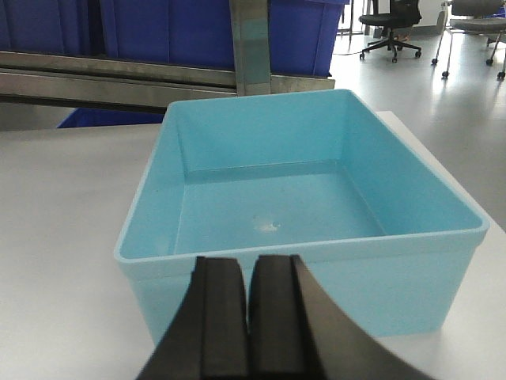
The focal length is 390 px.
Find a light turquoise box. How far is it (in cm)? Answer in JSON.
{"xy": [300, 199], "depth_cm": 47.8}
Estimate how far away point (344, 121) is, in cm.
52.7
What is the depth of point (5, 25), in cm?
70.5
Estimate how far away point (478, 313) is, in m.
0.321
